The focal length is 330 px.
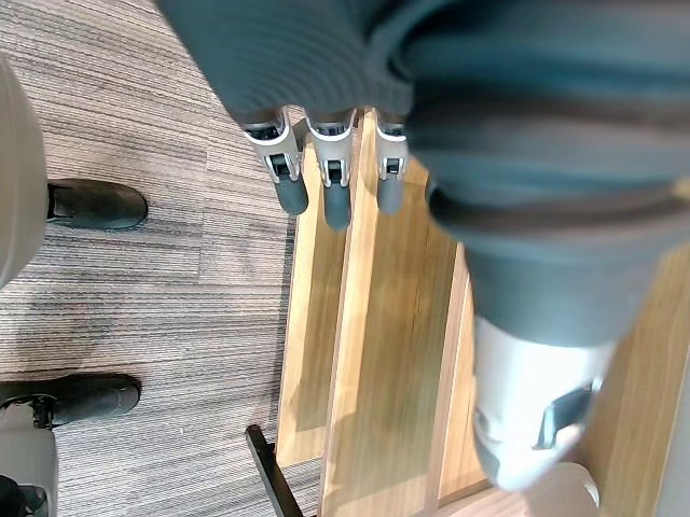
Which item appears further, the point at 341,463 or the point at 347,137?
the point at 341,463

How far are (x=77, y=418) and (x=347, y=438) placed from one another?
392 millimetres

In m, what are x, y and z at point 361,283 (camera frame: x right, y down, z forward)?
(0.007, 0.018, 0.346)

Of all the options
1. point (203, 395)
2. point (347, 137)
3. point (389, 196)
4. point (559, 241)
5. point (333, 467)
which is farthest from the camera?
point (203, 395)

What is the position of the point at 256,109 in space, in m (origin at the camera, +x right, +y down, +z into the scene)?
(-0.022, -0.035, 0.073)

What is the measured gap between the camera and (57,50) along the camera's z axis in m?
0.422

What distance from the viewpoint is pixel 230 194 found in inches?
21.26

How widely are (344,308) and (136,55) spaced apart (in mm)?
475

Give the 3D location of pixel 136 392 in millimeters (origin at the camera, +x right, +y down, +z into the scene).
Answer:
(-338, 194, 502)

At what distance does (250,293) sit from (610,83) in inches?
23.17

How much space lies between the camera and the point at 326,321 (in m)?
0.531

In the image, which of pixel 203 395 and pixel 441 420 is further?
pixel 203 395

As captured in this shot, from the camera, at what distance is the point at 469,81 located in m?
0.037

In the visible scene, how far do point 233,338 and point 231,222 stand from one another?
8.05 inches

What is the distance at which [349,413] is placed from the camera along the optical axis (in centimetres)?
37.5

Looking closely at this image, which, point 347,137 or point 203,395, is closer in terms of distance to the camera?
point 347,137

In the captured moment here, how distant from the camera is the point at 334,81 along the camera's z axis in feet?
0.202

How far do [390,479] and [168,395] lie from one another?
37.7cm

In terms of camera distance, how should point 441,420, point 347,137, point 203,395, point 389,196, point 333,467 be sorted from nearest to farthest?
point 347,137, point 389,196, point 441,420, point 333,467, point 203,395

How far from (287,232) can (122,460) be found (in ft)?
1.485

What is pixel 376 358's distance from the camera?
1.227ft

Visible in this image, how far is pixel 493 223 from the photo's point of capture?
43 millimetres

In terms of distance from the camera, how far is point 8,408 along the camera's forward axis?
0.404 metres
